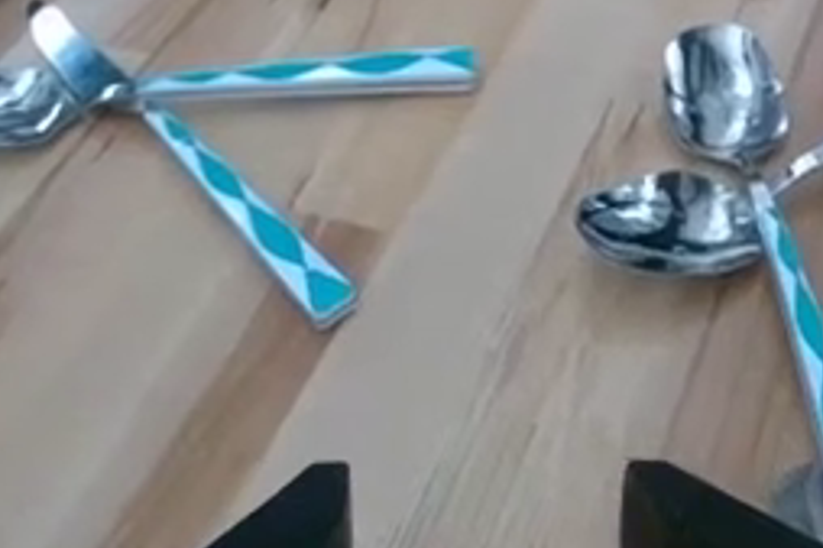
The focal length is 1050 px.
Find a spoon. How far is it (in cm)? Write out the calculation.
Location: (724, 92)
Opposite edges: (712, 27), (738, 171)
Size in the image = √((738 − 712)² + (171 − 27)²) = 146 px
Actual size ≈ 4.7 cm
Distance from the camera = focal length × actual size ÷ size in the image = 1050 × 4.7 ÷ 146 = 33.8 cm
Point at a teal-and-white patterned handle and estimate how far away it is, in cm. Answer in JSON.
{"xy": [312, 280], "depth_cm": 30.9}
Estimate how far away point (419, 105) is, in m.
0.362
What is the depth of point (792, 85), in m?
0.343
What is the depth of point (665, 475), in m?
0.104
